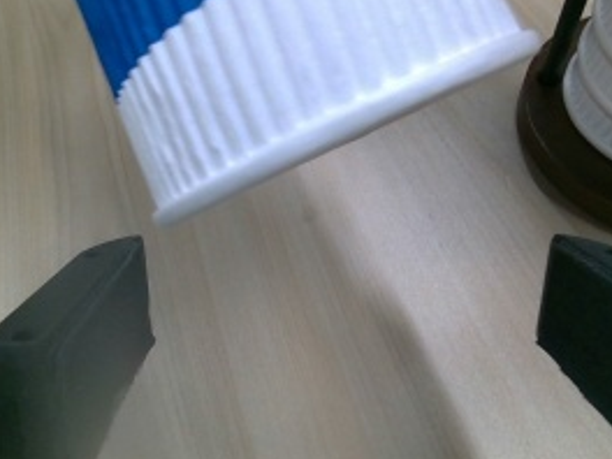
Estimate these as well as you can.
<question>Compute the depth of the cup @ (295,59) in camera coordinates. Round it.</question>
<answer>7 centimetres.</answer>
<question>Find the distance between the spot at (323,137) and the camera. Round it.</question>
<answer>7 centimetres.</answer>
<question>Depth difference? the spot at (337,239) vs. the spot at (66,416). Round it.</question>
<answer>11 centimetres.</answer>
<question>What's the distance from my viewpoint to the spot at (402,411)? Round it.</question>
<answer>15 centimetres.</answer>
<question>What's the z-distance of the spot at (499,221) from the camera? Round it.</question>
<answer>18 centimetres.</answer>
